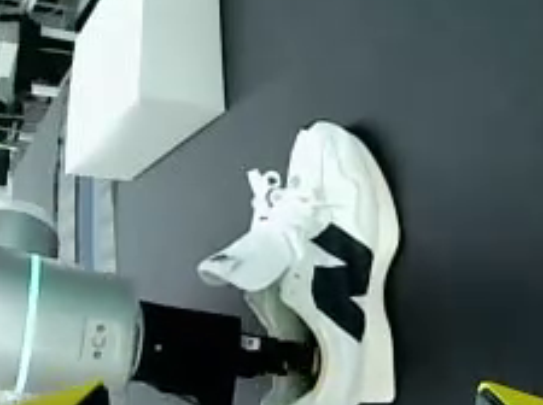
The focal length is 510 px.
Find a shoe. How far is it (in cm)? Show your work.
Position in the image: (314, 254)
Endpoints: (268, 174), (375, 404)
Apparent size = √((375 − 268)² + (404 − 174)²) = 254 px
Real size ≈ 24.2 cm
Distance = focal length × real size ÷ apparent size = 510 × 24.2 ÷ 254 = 48.6 cm
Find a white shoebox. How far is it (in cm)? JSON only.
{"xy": [148, 83], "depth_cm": 64.8}
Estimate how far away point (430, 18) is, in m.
0.45
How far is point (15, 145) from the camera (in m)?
3.43
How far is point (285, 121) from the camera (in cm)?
61.7
